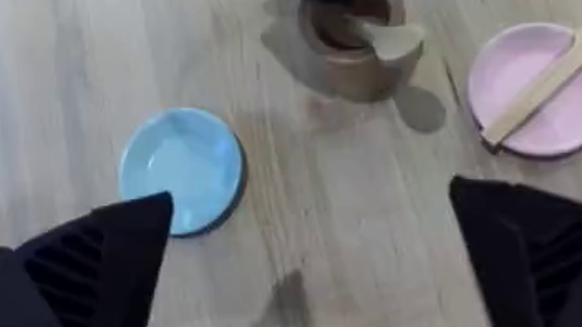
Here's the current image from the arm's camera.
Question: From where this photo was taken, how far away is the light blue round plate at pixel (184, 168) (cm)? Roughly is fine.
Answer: 38 cm

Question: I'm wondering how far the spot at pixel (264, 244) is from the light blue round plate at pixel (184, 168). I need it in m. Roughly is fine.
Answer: 0.07 m

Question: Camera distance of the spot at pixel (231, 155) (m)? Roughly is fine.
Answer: 0.37 m

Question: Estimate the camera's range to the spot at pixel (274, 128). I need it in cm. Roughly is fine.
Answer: 38 cm

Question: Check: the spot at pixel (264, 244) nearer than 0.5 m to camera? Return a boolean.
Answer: true

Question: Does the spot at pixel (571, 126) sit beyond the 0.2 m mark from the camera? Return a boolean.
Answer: true

